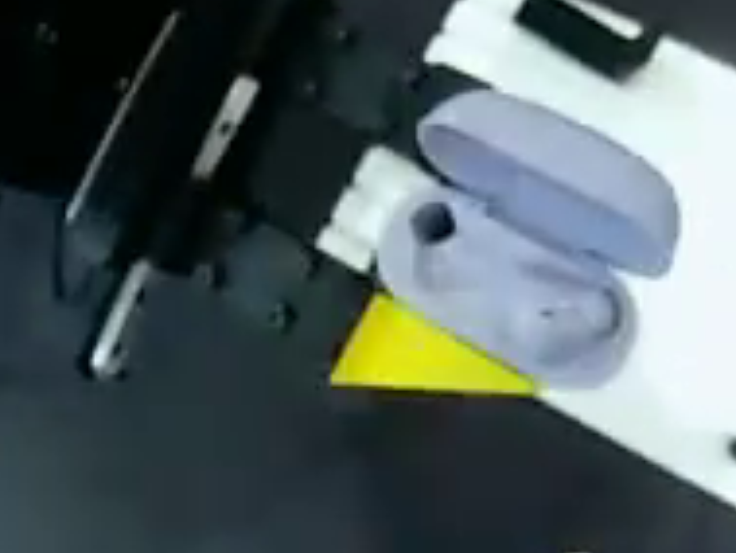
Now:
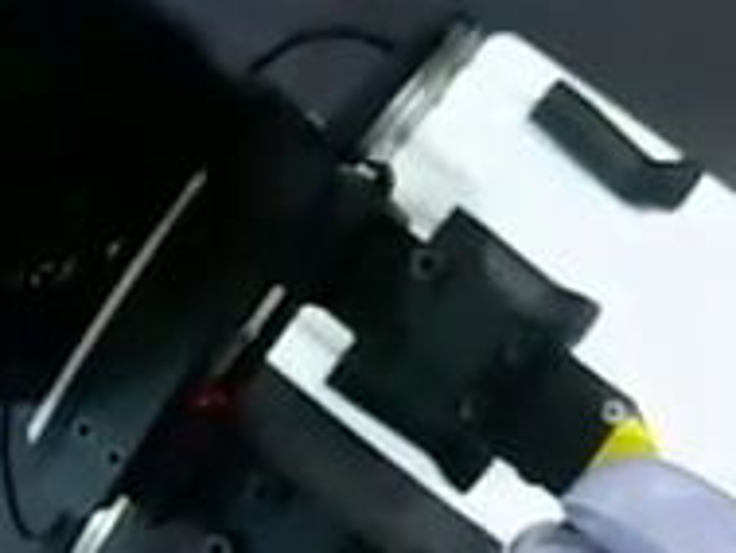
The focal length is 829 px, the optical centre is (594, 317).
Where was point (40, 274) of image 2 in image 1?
[65, 76]
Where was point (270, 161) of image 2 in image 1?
out of view
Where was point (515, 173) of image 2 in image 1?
[514, 75]
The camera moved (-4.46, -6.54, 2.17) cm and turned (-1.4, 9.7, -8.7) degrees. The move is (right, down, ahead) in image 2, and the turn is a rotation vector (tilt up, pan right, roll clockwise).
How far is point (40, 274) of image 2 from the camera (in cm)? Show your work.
Same point in image 1: (65, 76)
Lens distortion: too large to triangulate
Estimated depth: about 9.8 cm
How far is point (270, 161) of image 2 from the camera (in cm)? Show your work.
Same point in image 1: out of view, so can't triangulate
Estimated depth: about 12.1 cm
